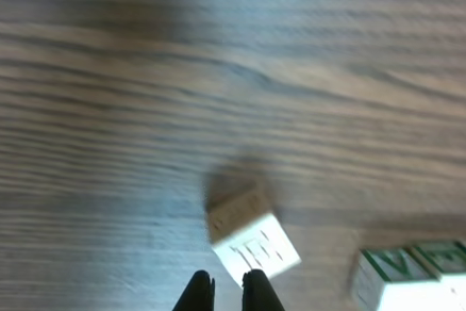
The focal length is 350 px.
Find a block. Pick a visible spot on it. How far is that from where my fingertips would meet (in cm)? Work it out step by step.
Where the fingertips would meet: at (219, 289), depth: about 9.5 cm
Block: at (249, 240), depth: about 14.8 cm
Forward = object depth - fingertip depth = 14.8 - 9.5 = 5.3 cm
Right of the fingertips: about 1.2 cm
Down from the fingertips: about -0.2 cm
Total distance = sqrt(forward^2 + right^2 + down^2) = sqrt(5.3^2 + 1.2^2 + (-0.2)^2) = 5.4 cm
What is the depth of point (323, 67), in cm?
15.3
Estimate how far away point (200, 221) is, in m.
0.175
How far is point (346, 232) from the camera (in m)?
0.189
